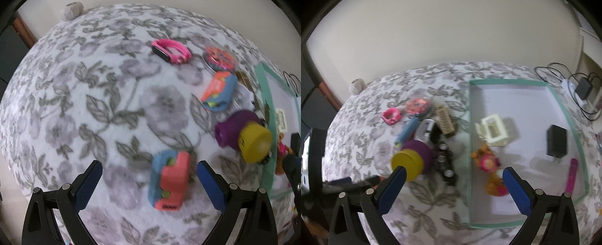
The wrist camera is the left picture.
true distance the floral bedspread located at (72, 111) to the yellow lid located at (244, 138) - 230 millimetres
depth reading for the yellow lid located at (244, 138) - 94 millimetres
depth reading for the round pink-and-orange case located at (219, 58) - 155 millimetres
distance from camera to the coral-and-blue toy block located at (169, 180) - 107 millimetres
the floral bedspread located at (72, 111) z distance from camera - 157 millimetres
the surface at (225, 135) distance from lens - 121 millimetres
